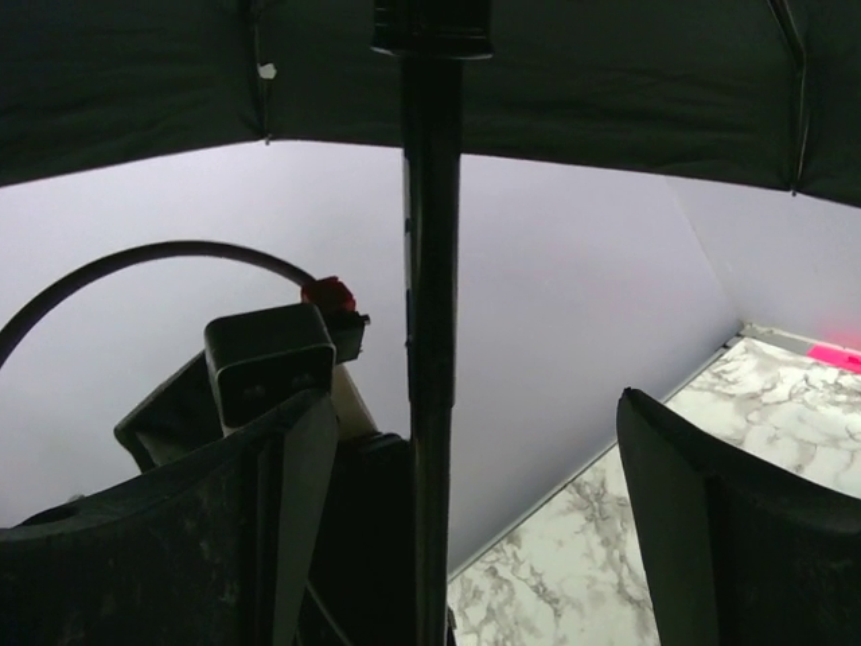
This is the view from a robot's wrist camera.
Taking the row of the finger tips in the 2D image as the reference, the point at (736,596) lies below it.
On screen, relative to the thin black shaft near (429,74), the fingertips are lower.
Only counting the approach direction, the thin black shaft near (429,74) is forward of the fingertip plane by 23 millimetres.
